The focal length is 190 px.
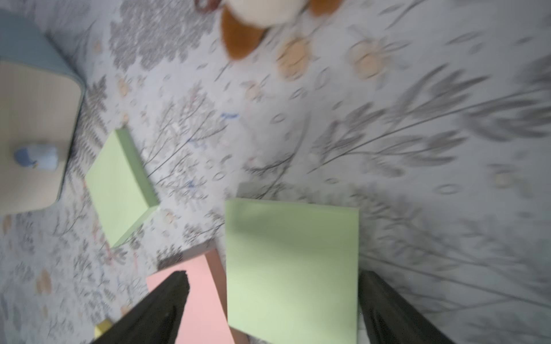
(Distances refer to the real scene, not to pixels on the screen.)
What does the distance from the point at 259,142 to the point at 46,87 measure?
22.4cm

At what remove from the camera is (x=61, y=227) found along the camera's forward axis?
10.24 inches

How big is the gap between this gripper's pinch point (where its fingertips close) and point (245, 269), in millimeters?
26

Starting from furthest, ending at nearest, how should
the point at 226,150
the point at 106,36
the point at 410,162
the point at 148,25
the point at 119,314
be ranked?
the point at 119,314
the point at 106,36
the point at 148,25
the point at 226,150
the point at 410,162

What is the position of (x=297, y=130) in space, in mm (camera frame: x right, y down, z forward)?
(14, -21, 108)

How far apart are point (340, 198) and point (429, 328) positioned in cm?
5.4

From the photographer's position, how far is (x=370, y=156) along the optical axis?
0.306 feet

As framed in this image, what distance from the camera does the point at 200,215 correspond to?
0.145m

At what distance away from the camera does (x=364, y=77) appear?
92 millimetres

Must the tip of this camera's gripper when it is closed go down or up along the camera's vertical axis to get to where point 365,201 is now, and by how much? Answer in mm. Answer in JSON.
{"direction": "up", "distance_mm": 37}

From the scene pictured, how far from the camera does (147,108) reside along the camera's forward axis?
0.541 feet

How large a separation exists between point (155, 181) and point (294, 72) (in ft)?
0.460

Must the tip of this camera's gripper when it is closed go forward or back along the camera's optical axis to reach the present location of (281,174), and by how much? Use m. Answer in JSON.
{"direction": "forward", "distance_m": 0.019}

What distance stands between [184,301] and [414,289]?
109mm

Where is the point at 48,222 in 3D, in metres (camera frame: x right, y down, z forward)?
(-0.325, 0.069, 0.279)

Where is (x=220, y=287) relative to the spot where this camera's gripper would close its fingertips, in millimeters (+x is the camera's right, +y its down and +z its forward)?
(-36, 23, 37)

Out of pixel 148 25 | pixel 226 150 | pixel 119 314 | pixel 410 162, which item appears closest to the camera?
pixel 410 162

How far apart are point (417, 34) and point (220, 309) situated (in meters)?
0.176

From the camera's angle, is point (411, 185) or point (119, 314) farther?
point (119, 314)

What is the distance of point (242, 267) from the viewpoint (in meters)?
0.116

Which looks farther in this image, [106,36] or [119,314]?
[119,314]

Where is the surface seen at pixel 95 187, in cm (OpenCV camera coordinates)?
(-18.4, 1.5, 20.0)

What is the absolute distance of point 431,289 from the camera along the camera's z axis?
0.283ft

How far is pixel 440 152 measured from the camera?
82 mm

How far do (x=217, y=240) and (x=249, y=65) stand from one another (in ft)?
0.368

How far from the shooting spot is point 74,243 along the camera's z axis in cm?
24.6
